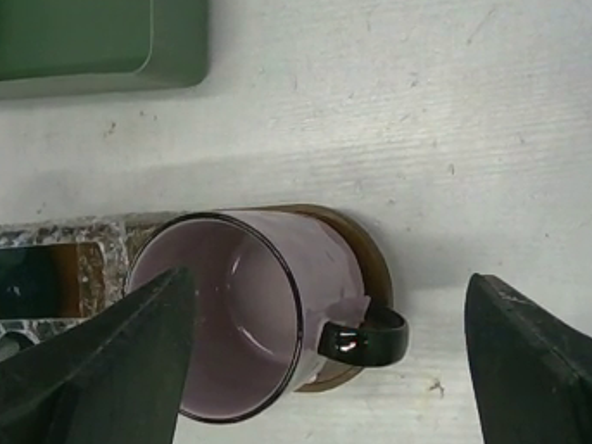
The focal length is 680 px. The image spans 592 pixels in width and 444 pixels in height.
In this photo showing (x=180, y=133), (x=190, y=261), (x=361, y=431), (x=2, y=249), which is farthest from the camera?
(x=180, y=133)

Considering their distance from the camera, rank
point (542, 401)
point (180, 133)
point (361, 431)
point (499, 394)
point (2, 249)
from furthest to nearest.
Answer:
point (180, 133) > point (361, 431) > point (2, 249) > point (499, 394) > point (542, 401)

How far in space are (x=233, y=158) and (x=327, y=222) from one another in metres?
0.09

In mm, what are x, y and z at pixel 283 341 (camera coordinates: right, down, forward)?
(-6, 62, 356)

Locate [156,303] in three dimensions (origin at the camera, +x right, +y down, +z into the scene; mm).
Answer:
(-24, 14, 122)

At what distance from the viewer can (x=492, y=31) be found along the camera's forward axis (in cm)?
34.5

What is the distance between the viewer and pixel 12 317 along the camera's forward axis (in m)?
0.35

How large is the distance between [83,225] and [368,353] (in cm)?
14.6

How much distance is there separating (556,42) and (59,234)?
261 millimetres

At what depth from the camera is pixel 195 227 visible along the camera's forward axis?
299mm

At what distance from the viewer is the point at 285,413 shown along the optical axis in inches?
15.84

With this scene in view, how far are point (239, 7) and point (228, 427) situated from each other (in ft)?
0.83

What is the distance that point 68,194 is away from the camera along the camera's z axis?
0.47m

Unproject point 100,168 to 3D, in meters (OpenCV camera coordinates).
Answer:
(-0.128, -0.036, 0.456)

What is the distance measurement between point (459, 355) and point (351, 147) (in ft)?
0.42

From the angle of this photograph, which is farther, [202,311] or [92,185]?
[92,185]

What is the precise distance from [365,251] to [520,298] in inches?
8.83

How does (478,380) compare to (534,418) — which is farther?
(478,380)

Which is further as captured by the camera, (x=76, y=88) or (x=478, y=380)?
(x=76, y=88)

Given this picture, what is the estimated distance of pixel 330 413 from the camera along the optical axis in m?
0.39

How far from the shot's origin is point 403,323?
0.29 metres

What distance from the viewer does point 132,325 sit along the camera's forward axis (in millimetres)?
109

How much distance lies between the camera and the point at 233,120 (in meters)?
0.41
